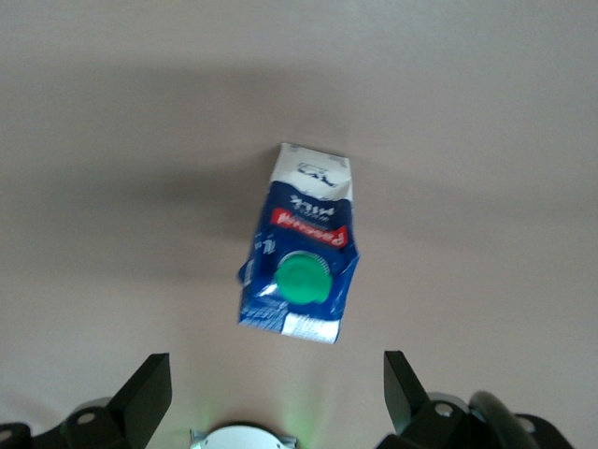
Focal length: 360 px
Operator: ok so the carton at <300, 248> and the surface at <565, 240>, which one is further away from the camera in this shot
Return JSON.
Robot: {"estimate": "surface at <565, 240>"}
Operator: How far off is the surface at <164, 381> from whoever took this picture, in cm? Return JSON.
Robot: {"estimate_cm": 14.4}
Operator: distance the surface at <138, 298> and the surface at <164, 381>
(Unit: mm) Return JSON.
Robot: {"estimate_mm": 391}
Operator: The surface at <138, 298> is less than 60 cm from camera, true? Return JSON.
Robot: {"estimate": true}
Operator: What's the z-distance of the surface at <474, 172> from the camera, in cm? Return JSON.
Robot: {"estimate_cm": 40.7}
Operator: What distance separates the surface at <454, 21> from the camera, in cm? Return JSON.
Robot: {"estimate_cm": 34.0}
